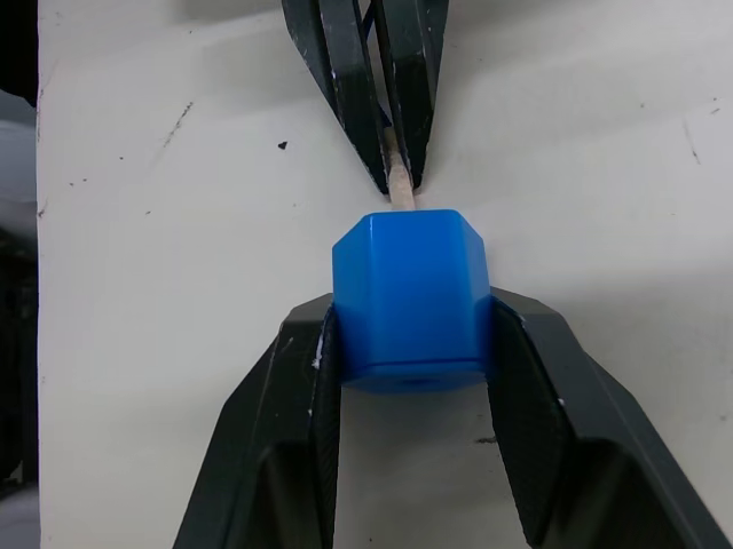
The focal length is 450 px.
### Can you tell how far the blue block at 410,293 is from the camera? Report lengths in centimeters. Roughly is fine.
8 centimeters

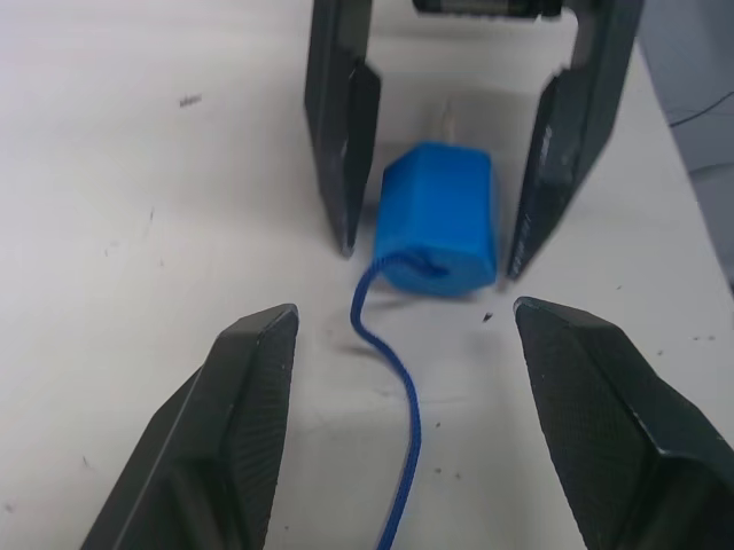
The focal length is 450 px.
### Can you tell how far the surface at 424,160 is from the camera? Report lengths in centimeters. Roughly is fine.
11 centimeters

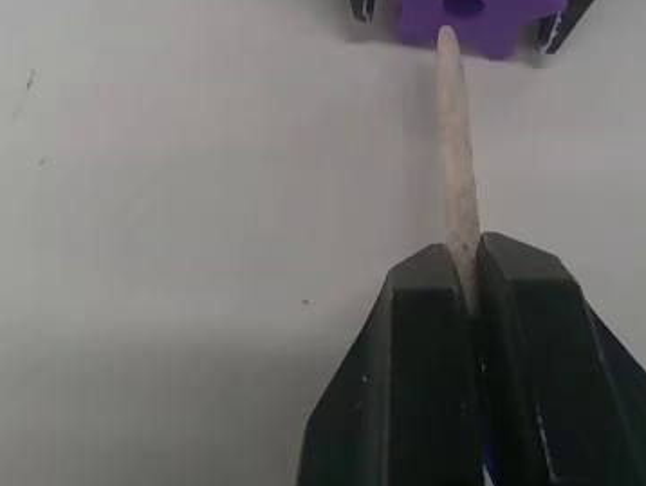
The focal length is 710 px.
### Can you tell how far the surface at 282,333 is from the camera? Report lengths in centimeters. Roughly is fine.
11 centimeters

